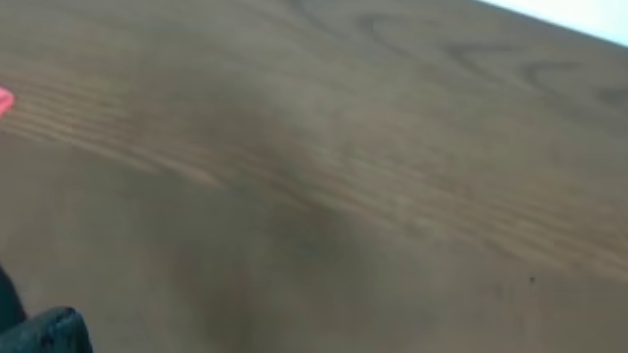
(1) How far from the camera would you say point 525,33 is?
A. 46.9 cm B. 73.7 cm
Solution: B
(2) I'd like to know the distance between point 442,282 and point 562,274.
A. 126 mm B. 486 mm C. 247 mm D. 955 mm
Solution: A
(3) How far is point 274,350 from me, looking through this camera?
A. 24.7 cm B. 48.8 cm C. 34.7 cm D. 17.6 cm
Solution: B
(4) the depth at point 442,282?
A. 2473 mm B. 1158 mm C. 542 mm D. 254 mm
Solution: C
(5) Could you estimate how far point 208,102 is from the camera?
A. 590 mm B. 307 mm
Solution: A
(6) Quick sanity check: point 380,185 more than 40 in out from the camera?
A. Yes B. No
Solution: B
